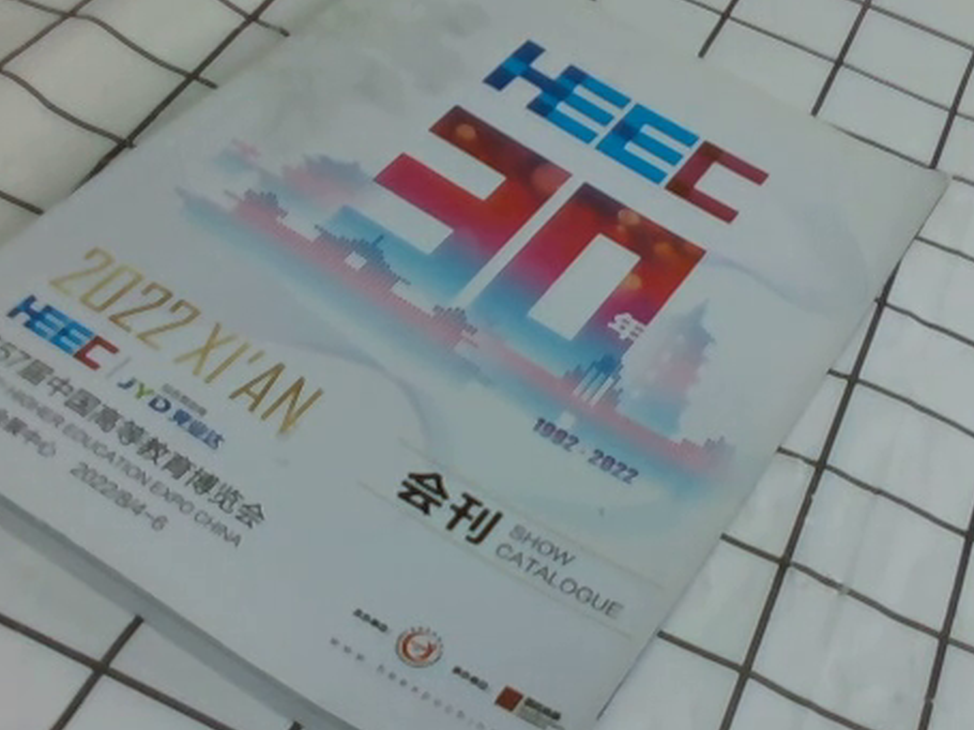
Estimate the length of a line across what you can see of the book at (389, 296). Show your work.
True size ≈ 21.6 cm
Edge pixels: (151, 138), (726, 521)
Apparent size = √((726 − 151)² + (521 − 138)²) = 691 px
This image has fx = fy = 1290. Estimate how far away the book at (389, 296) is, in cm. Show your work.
Depth = focal length × true size / apparent size = 1290 × 21.6 / 691 = 40.3 cm
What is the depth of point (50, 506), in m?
0.33
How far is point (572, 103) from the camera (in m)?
0.47
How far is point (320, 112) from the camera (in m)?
0.44
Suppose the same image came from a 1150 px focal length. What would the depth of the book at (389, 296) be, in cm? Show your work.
Depth = focal length × true size / apparent size = 1150 × 21.6 / 691 = 35.9 cm
